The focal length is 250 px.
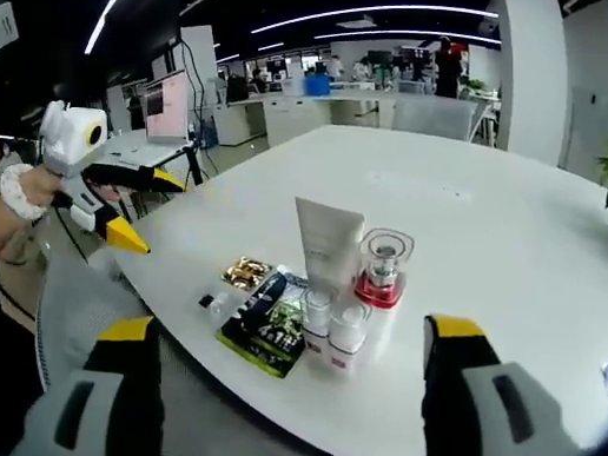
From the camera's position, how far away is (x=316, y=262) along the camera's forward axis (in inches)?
8.21

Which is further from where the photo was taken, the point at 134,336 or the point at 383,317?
the point at 383,317

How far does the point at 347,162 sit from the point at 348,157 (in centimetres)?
4.6

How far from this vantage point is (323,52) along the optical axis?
449.6 cm

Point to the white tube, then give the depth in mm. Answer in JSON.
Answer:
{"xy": [329, 244], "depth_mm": 193}

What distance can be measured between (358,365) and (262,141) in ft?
12.482

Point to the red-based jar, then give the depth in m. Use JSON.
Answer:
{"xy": [383, 269], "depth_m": 0.173}

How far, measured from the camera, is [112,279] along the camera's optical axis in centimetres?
38.8

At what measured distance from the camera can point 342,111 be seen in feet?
10.131

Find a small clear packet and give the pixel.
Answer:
[211, 303]

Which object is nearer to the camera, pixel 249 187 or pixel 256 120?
pixel 249 187

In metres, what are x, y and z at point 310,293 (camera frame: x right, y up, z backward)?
(0.006, -0.056, -0.203)

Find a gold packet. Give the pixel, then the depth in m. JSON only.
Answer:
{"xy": [245, 272], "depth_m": 0.395}

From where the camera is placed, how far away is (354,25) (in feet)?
12.618

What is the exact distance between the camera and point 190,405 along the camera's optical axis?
21.8cm

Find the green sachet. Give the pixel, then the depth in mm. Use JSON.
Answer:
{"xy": [268, 323], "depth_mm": 306}

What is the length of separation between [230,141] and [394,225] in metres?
3.688

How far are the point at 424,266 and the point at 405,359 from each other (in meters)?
0.167

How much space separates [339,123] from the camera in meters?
3.113

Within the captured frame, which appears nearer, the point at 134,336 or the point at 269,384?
the point at 134,336

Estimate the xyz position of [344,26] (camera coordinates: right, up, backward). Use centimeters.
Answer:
(94.6, 428.4, -395.4)

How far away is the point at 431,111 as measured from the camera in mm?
1030
